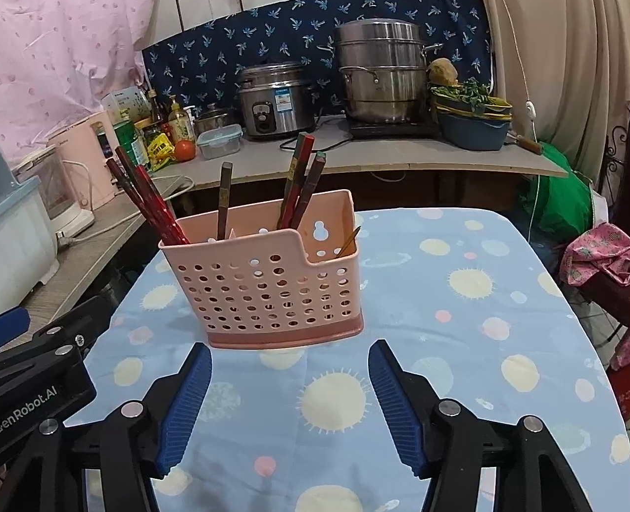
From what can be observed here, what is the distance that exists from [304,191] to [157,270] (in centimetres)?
39.2

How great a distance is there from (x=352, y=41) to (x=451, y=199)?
0.54 metres

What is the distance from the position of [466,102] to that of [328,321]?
674 millimetres

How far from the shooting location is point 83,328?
0.10 meters

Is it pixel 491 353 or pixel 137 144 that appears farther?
pixel 137 144

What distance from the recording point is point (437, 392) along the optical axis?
0.836 feet

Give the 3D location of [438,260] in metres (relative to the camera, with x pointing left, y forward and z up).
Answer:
(-0.177, 0.415, -0.005)

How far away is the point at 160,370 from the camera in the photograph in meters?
0.31

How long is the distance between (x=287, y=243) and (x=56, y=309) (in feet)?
1.23

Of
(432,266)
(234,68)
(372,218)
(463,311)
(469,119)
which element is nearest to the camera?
(463,311)

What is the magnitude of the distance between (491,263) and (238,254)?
352 millimetres

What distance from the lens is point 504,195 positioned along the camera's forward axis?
0.81m

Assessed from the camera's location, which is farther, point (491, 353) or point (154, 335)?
point (154, 335)

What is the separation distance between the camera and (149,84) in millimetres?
1078

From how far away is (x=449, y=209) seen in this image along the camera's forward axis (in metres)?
0.53

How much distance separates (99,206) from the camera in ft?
2.15

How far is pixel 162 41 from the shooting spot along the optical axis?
3.128 feet

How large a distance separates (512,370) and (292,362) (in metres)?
0.24

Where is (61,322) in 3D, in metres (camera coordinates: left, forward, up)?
(0.109, 0.096, -0.027)

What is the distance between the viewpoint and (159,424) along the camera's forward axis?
0.07 meters

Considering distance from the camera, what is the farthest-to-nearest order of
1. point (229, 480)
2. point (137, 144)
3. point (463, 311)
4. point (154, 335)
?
point (137, 144)
point (154, 335)
point (463, 311)
point (229, 480)

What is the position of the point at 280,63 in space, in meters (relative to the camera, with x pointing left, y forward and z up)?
(0.097, 0.850, 0.624)

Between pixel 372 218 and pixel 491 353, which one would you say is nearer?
pixel 491 353
